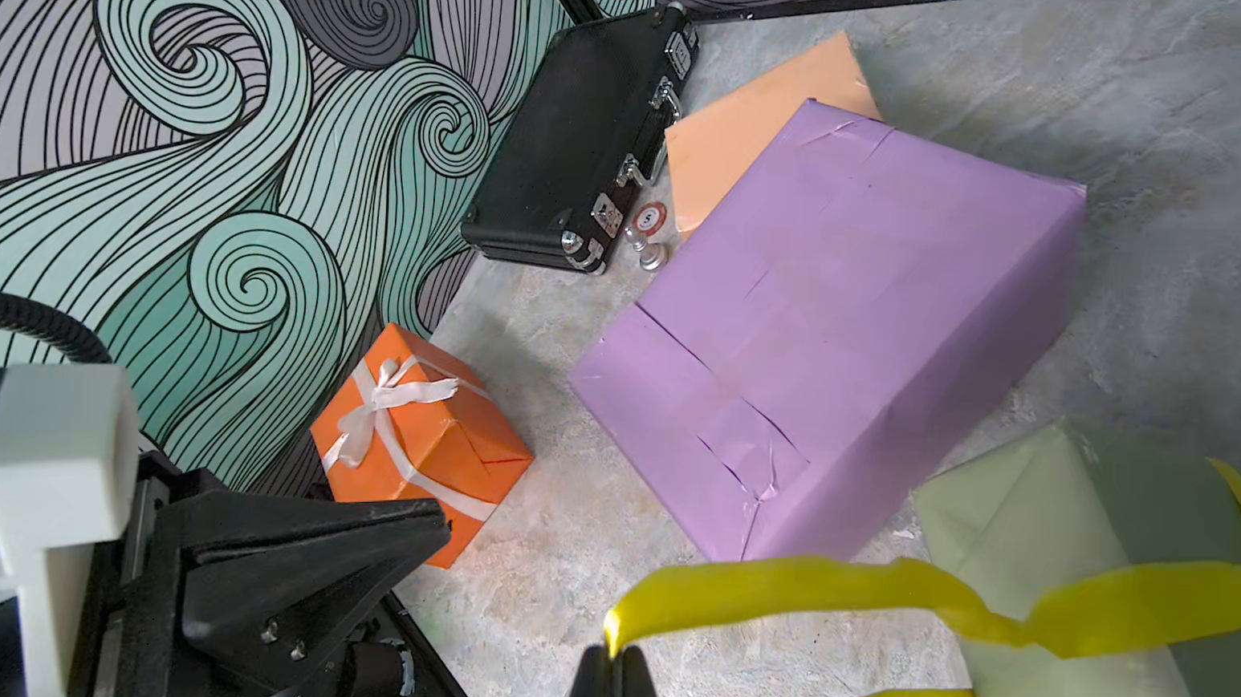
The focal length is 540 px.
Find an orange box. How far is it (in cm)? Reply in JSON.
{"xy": [434, 466], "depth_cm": 45.8}
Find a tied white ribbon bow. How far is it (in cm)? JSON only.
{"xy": [384, 399], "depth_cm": 49.8}
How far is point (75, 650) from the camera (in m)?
0.152
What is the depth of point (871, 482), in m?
0.296
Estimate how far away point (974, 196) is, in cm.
27.1
